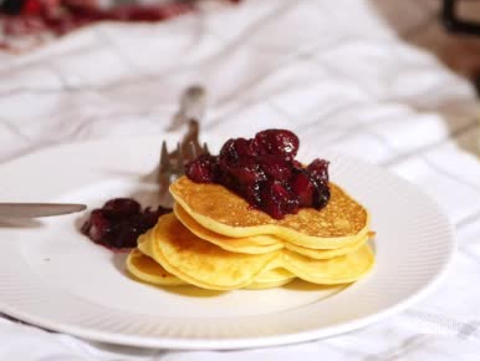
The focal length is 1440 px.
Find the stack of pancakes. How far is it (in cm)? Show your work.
Pixel: (251, 242)
Opposite edges: (129, 254), (366, 242)
Size in pixels = sqrt((366 - 129)**2 + (254 - 242)**2) = 237 px
True size ~ 10.4 cm
Distance = focal length * true size / size in pixels = 1440 * 10.4 / 237 = 63.2 cm
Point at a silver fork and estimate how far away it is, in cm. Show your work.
Pixel: (185, 145)
Opposite edges: (162, 204), (200, 86)
Size in pixels = sqrt((200 - 162)**2 + (204 - 86)**2) = 124 px
True size ~ 6.3 cm
Distance = focal length * true size / size in pixels = 1440 * 6.3 / 124 = 73.2 cm
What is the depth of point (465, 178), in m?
0.784
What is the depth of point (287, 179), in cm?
64.6
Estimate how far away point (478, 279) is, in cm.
68.3
